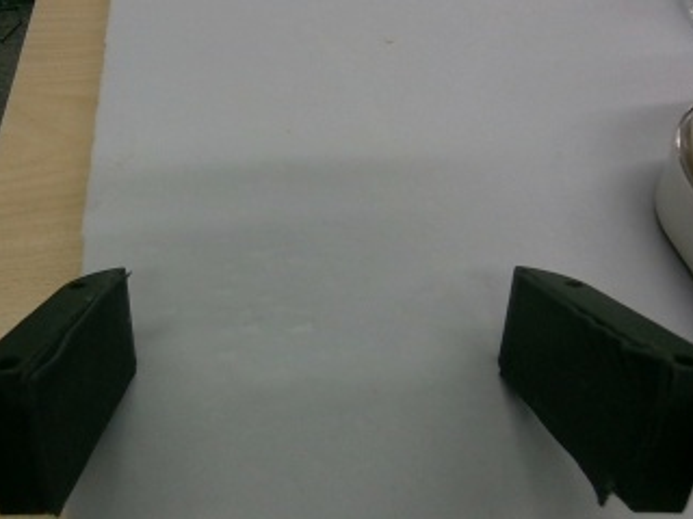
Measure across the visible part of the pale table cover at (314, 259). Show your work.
Real span ≈ 14.6 cm
Edge pixels: (85, 259), (676, 259)
Span in pixels = 676 - 85 = 591 px
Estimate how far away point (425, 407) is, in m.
0.098
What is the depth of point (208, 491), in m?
0.091
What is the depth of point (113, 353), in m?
0.081
